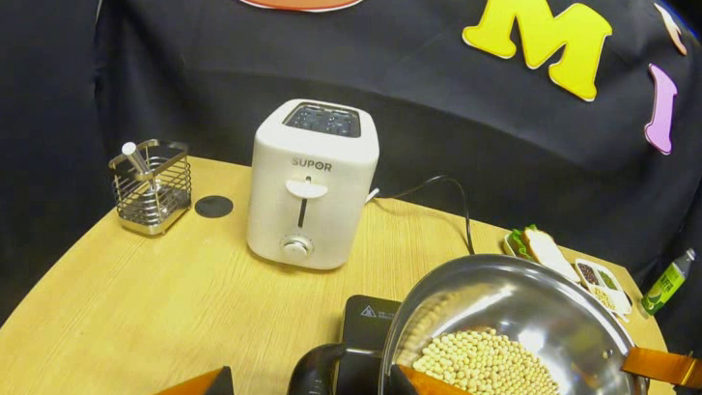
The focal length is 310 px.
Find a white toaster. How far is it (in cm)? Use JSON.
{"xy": [316, 139], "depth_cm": 25.9}
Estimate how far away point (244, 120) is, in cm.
51.3
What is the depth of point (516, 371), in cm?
20.6
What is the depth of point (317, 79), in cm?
46.2
